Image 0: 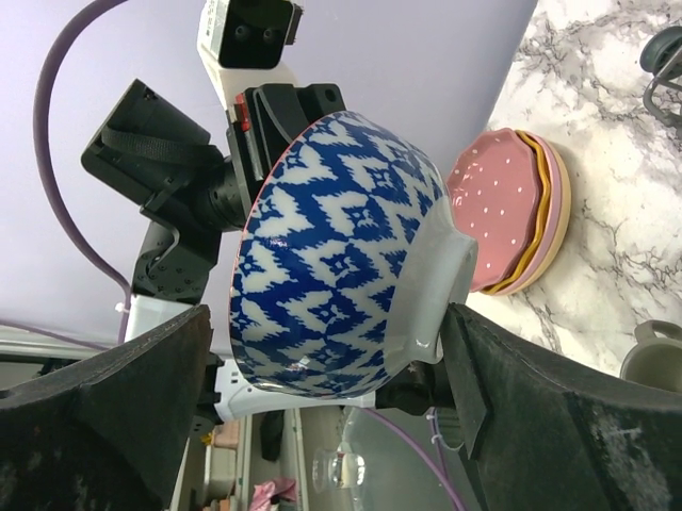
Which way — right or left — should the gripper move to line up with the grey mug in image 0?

right

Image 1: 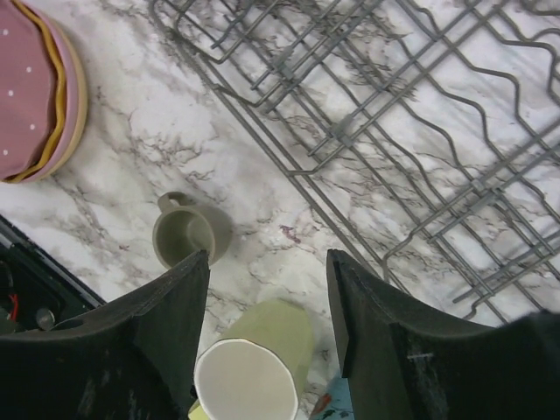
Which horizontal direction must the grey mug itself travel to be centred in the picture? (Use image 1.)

right

